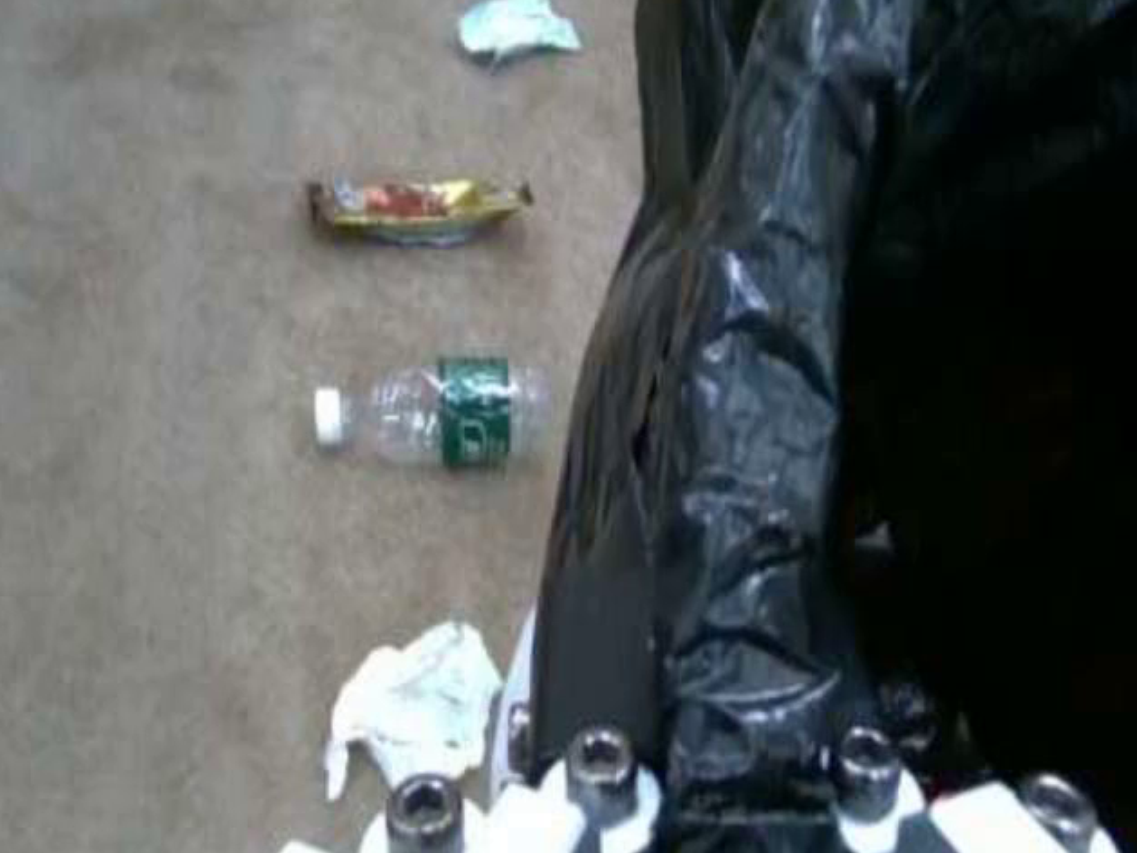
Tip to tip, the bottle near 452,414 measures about 17.3 cm.
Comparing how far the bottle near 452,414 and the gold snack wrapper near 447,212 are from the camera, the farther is the gold snack wrapper.
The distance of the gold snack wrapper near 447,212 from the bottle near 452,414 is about 21.4 cm.
